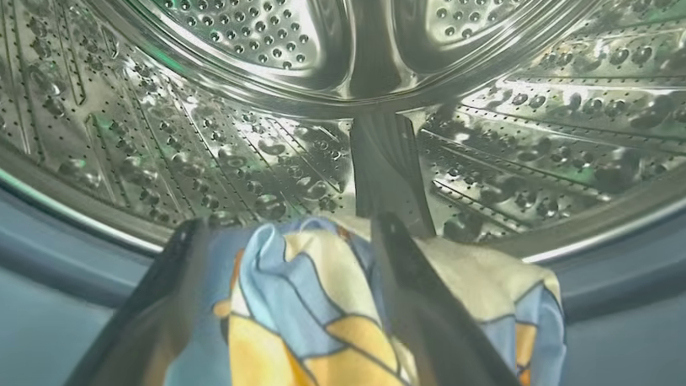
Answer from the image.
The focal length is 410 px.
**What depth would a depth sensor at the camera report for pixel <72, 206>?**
I'd say 16.3 centimeters.

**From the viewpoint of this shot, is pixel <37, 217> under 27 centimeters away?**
Yes

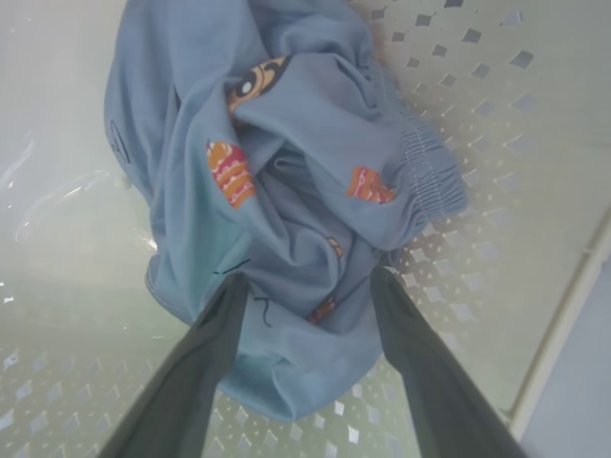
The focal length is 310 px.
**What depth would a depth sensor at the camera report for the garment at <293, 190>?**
I'd say 9.9 centimeters.

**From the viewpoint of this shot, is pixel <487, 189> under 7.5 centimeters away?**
No

